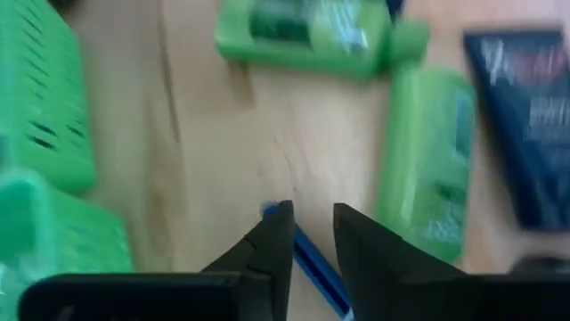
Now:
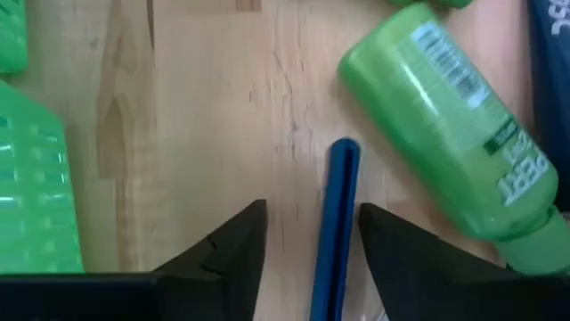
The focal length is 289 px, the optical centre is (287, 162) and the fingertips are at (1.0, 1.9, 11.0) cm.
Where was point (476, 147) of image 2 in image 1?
[430, 181]
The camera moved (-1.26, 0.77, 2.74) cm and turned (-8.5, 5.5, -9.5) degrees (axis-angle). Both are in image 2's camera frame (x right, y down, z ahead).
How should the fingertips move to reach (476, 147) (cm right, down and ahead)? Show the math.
Same point in image 1: (430, 181)
Lens distortion: small
Corrected for the turn = (430, 181) rotated by (8.5, -5.5, 9.5) degrees = (395, 158)
Parallax in x = 395 - 476 = -81 px
Pixels from centre = 395 - 287 = 108 px
Depth = (focal length * move right - pixels from centre * move ahead) / parallax = (289 * (-1.26) - 108 * 2.74) / (-81) = (-364.14 - 295.92) / (-81) = -660.06 / (-81) = 8.1 cm
Right of the camera = (x - centre x) * depth / focal length = (476 - 287) * 8.1 / 289 = 5.3 cm
Down from the camera = (y - centre y) * depth / focal length = (147 - 162) * 8.1 / 289 = -0.4 cm
From the fingertips = (right, down, depth) - fingertips = (5.3, -0.4, 8.1) - (1.0, 1.9, 11.0) = (4.3, -2.3, -2.9) cm
Between the fingers? no
